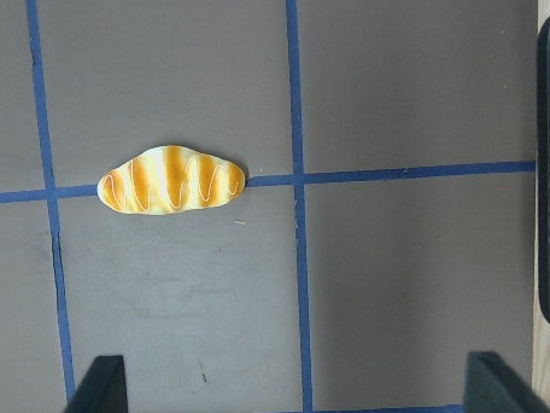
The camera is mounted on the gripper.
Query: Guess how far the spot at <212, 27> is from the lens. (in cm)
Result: 52.1cm.
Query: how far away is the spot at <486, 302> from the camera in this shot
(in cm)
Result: 54.9cm.
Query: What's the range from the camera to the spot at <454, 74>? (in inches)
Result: 20.7in.
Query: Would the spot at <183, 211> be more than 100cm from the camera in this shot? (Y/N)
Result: N.
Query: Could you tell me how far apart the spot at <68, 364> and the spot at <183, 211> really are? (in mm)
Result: 197mm.
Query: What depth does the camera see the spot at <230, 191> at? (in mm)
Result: 514mm.
